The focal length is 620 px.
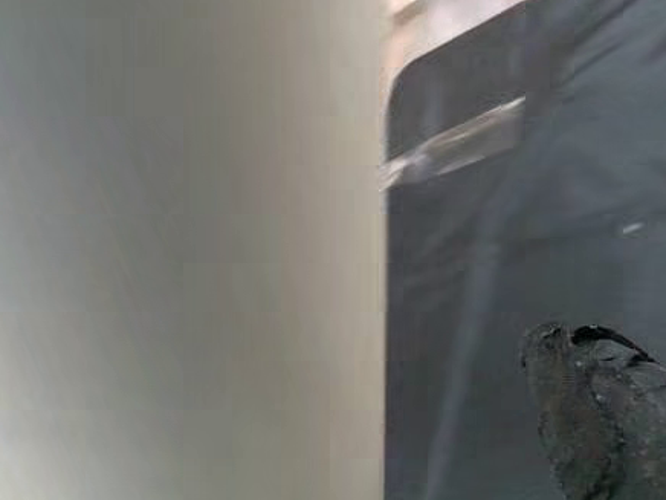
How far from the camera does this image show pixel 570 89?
432 mm

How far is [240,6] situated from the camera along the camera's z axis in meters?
0.038

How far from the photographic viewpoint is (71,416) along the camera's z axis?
38mm

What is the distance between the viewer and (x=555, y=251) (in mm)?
329

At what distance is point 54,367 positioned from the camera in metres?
0.037

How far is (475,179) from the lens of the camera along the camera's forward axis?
1.391ft

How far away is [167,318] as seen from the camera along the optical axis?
3.8cm

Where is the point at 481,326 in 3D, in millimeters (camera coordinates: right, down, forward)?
(75, 39, 323)

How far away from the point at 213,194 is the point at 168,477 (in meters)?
0.019

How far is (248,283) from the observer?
40 millimetres

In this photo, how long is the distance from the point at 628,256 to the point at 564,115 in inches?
5.81

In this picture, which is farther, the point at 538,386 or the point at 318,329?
the point at 538,386

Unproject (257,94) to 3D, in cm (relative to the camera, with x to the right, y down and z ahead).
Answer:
(-0.5, -1.0, 3.8)

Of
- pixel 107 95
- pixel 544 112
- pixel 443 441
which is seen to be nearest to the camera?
pixel 107 95

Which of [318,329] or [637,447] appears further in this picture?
[637,447]

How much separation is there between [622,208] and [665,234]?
0.032 m
